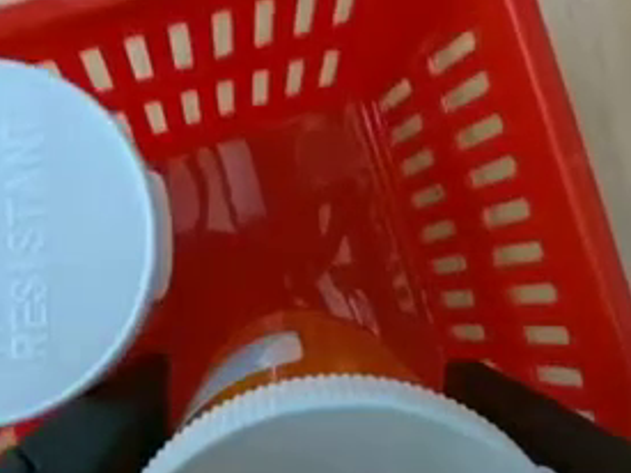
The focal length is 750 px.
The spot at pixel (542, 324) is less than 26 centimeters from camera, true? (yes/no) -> Yes.
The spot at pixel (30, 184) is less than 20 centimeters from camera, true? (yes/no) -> Yes.
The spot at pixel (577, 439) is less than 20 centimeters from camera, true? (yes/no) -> Yes.
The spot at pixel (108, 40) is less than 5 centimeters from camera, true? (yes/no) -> No.
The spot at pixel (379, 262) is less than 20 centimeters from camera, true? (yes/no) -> Yes.
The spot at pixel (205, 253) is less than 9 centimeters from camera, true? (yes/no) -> No.
